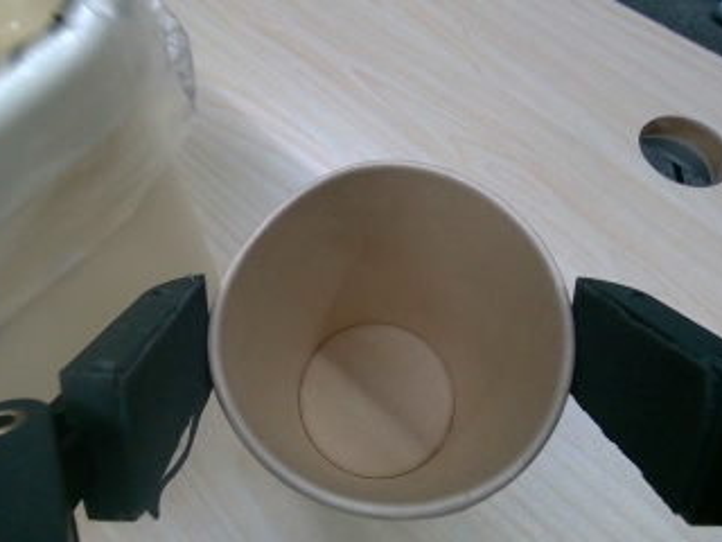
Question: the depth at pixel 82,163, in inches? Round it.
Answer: 4 in

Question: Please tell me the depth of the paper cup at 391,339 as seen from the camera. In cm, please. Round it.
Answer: 18 cm

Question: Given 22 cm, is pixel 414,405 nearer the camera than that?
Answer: yes

